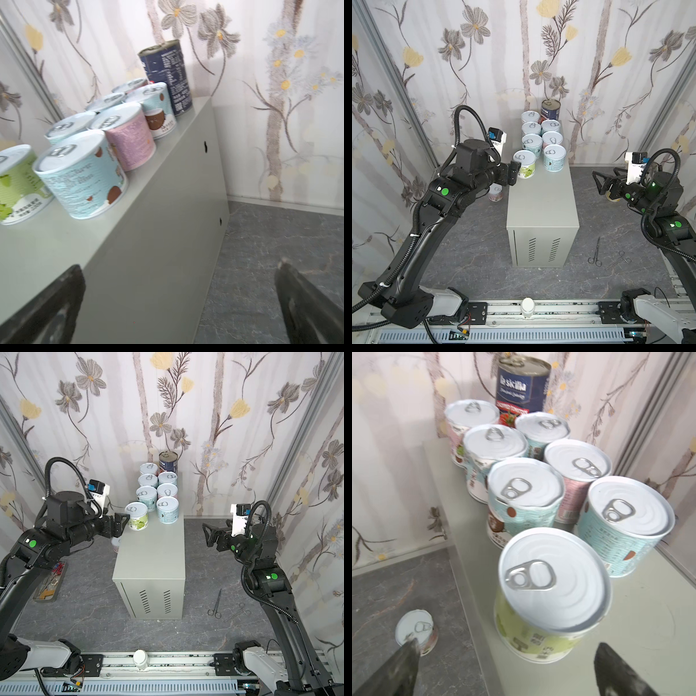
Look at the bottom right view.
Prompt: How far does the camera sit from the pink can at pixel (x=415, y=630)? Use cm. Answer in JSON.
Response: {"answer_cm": 43.7}

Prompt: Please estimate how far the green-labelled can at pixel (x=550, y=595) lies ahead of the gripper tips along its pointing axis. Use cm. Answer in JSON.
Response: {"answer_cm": 4.0}

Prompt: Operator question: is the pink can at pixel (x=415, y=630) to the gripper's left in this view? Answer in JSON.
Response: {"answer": true}

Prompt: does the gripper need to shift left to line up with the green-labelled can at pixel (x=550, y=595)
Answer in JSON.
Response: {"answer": false}

